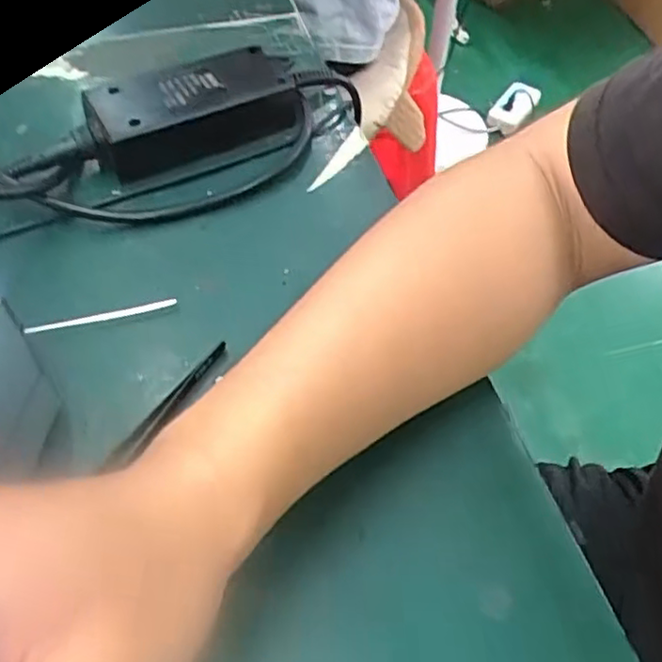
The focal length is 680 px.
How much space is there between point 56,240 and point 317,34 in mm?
521

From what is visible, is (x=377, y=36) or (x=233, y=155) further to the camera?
(x=377, y=36)

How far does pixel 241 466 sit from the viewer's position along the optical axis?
0.208 meters

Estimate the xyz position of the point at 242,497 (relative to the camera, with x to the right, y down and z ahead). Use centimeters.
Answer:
(-2.7, 5.0, 20.4)

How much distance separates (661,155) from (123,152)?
274 mm

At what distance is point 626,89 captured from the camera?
0.288 m

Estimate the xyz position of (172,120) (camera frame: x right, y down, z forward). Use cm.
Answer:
(-9.2, -12.3, 39.6)

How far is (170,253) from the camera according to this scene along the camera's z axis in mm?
365

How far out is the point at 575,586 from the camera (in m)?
0.270

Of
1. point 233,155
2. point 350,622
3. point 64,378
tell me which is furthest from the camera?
point 233,155

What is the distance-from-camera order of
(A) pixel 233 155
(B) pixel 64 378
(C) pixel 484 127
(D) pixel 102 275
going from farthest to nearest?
(C) pixel 484 127 > (A) pixel 233 155 > (D) pixel 102 275 > (B) pixel 64 378

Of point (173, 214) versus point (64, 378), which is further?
point (173, 214)

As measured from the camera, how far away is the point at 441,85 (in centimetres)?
153.4

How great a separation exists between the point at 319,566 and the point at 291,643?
0.097 feet

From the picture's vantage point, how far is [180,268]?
35.9 centimetres

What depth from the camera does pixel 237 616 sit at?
0.838 feet

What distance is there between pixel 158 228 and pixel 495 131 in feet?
4.463

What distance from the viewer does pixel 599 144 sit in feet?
0.975

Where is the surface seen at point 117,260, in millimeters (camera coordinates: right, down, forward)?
(-114, -37, 362)

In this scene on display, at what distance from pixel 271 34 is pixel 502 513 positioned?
0.366 meters

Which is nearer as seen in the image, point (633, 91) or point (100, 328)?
point (633, 91)

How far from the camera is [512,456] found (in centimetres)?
30.3

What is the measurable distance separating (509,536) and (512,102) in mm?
1475
